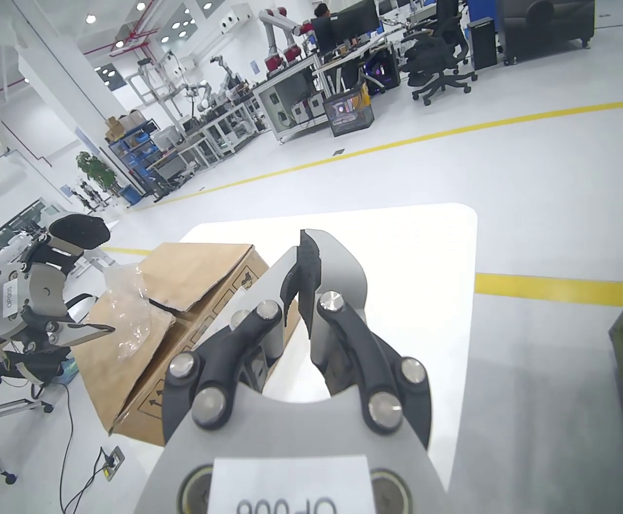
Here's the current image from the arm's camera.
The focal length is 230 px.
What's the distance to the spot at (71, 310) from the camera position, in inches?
Approx. 70.0 inches.
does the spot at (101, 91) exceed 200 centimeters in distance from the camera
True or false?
True.
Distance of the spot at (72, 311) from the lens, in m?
Approx. 1.768 meters.
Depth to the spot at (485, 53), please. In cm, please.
Approx. 239.1 centimeters.
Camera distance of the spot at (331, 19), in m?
Approx. 2.638 meters.
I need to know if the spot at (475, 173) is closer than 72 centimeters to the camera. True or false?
False.
